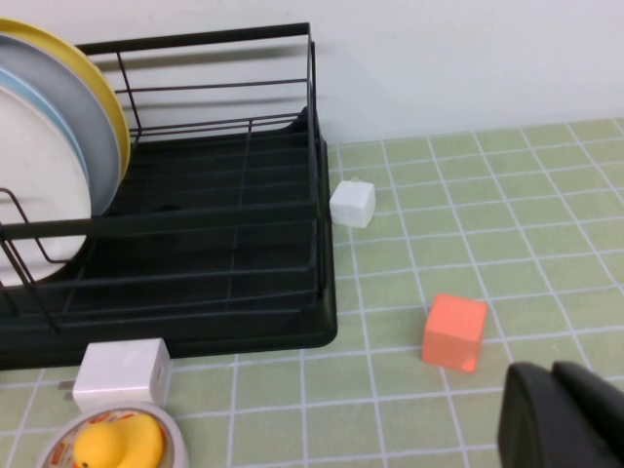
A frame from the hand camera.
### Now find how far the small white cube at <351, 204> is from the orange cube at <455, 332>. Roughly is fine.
19 cm

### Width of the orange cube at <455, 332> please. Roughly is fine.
4 cm

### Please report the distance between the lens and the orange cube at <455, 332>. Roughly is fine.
42 cm

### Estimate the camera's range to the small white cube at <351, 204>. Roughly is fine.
57 cm

